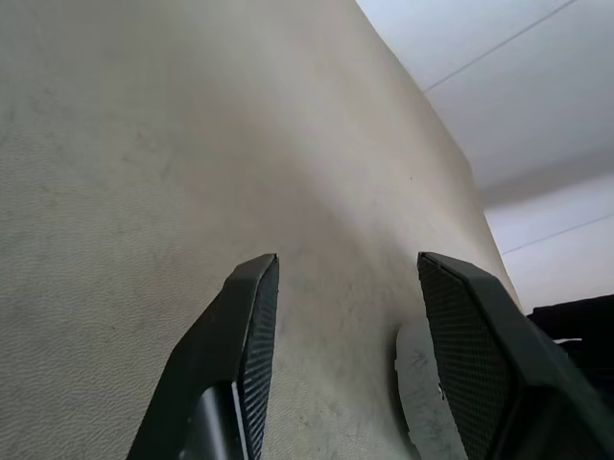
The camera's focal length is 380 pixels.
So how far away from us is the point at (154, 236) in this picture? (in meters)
0.119 meters

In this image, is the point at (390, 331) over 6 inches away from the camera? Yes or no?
yes

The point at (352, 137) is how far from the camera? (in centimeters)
31.4 centimeters

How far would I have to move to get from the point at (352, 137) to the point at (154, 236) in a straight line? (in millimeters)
228 millimeters

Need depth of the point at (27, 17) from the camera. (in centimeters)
11.8 centimeters

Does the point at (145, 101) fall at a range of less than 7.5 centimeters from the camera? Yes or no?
no

